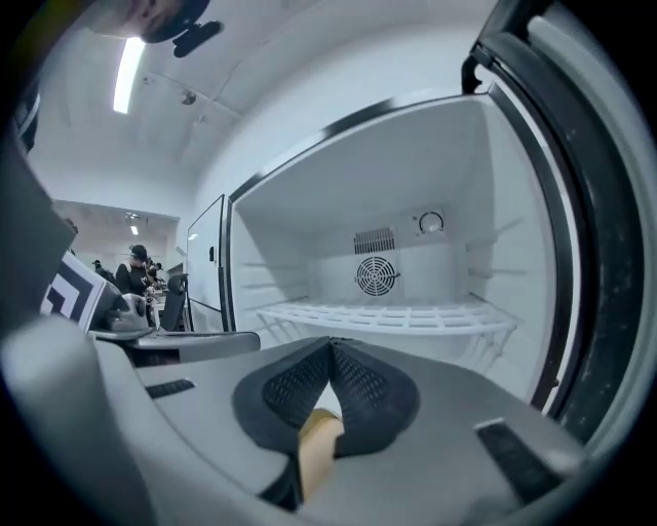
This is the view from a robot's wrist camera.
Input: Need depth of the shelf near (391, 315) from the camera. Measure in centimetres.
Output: 18.3
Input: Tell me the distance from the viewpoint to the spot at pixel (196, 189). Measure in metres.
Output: 2.172
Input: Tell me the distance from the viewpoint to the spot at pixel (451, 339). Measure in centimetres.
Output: 23.4
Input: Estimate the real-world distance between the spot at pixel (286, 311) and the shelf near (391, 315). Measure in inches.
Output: 6.3
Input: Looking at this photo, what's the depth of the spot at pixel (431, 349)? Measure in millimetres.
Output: 252
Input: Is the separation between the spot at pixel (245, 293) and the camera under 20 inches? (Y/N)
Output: Y
